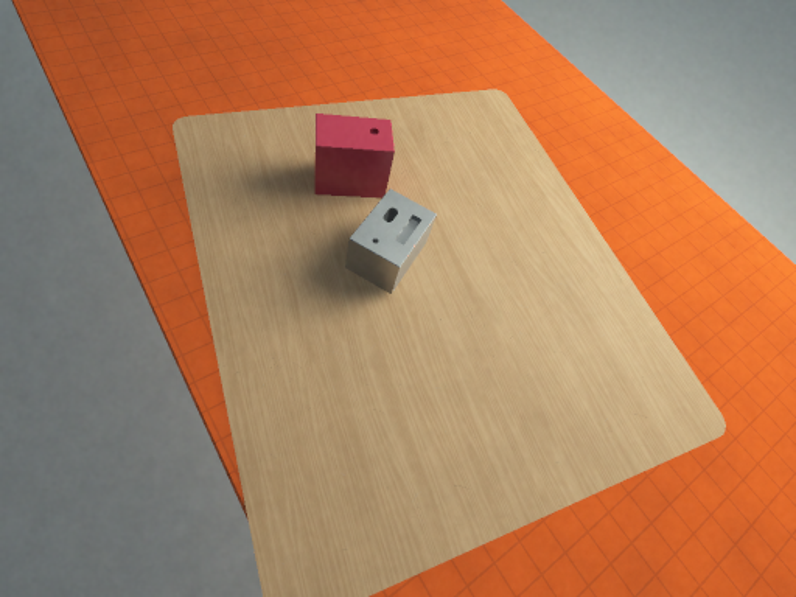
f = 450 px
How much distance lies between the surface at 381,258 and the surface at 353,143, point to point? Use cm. 12.0
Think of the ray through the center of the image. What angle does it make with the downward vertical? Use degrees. 31
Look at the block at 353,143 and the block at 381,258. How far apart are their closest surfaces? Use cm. 3.0
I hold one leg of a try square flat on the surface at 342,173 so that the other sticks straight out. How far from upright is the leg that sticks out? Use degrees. 90
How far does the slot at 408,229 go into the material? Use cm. 0.6
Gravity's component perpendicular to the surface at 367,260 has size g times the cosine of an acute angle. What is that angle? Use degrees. 89
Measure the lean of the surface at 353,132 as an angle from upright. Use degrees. 90
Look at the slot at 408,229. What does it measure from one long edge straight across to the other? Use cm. 1.0
